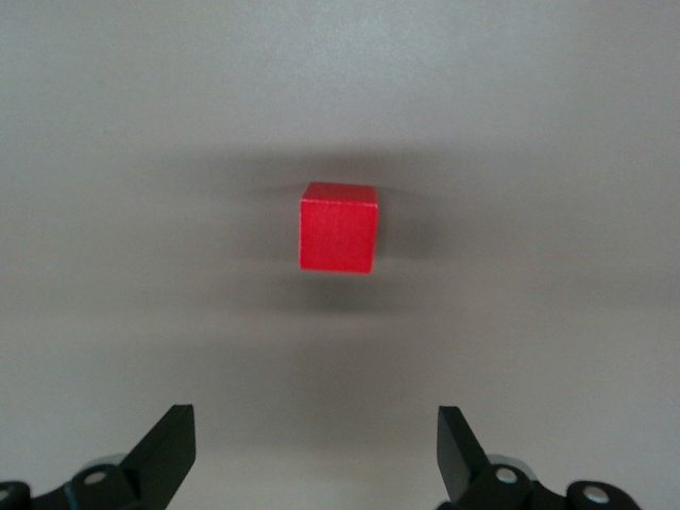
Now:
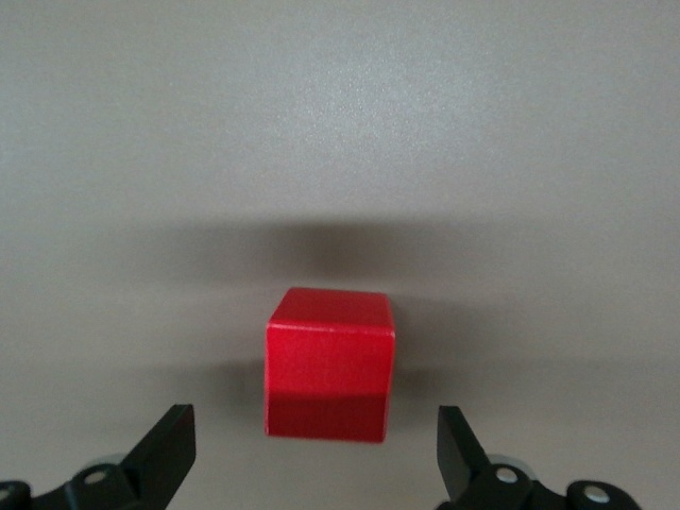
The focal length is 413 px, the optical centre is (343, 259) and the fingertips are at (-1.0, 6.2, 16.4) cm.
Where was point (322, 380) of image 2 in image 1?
[333, 233]
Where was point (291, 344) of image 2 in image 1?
[315, 211]
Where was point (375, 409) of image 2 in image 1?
[366, 251]
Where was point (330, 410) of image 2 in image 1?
[338, 251]
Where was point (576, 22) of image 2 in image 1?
out of view
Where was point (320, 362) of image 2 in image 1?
[332, 222]
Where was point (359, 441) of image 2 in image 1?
[356, 271]
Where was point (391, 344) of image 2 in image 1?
[375, 212]
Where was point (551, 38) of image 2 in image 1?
out of view
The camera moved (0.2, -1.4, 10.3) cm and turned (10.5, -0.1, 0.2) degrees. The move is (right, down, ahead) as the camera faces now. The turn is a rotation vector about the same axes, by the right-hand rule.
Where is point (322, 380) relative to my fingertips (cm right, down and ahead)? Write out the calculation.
Same point in image 1: (333, 233)
Lens distortion: small
With the camera's turn undone = (333, 233) rotated by (-10.5, 0.1, -0.2) degrees = (334, 309)
Parallax in y = 309 − 380 = -71 px
Pixels from centre = 309 − 259 = 50 px
Depth = (focal length × move down − pixels from centre × move ahead) ÷ parallax = (413 × (-1.4) − 50 × 10.3) ÷ (-71) = (-578.2 − 515) ÷ (-71) = -1093.2 ÷ (-71) = 15.4 cm
Right of the camera = (x − centre x) × depth ÷ focal length = (322 − 343) × 15.4 ÷ 413 = -0.8 cm
Down from the camera = (y − centre y) × depth ÷ focal length = (380 − 259) × 15.4 ÷ 413 = 4.5 cm
Offset = (right, down, depth) − fingertips = (-0.8, 4.5, 15.4) − (-1.0, 6.2, 16.4) = (0.2, -1.7, -1.0) cm
Between the fingers? maybe
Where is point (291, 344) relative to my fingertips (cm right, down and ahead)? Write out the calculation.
Same point in image 1: (315, 211)
Lens distortion: small
With the camera's turn undone = (315, 211) rotated by (-10.5, 0.1, -0.2) degrees = (316, 287)
Parallax in y = 287 − 344 = -57 px
Pixels from centre = 287 − 259 = 28 px
Depth = (focal length × move down − pixels from centre × move ahead) ÷ parallax = (413 × (-1.4) − 28 × 10.3) ÷ (-57) = (-578.2 − 288.4) ÷ (-57) = -866.6 ÷ (-57) = 15.2 cm
Right of the camera = (x − centre x) × depth ÷ focal length = (291 − 343) × 15.2 ÷ 413 = -1.9 cm
Down from the camera = (y − centre y) × depth ÷ focal length = (344 − 259) × 15.2 ÷ 413 = 3.1 cm
Offset = (right, down, depth) − fingertips = (-1.9, 3.1, 15.2) − (-1.0, 6.2, 16.4) = (-0.9, -3.1, -1.2) cm
Between the fingers? no
